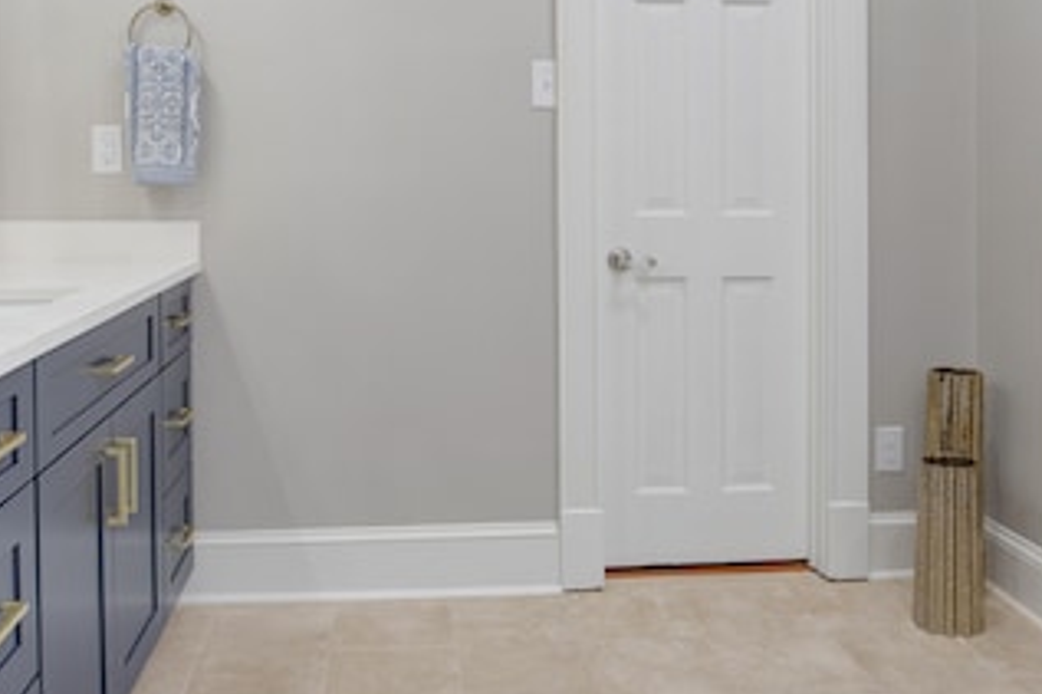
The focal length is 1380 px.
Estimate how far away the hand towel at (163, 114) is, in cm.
328.1
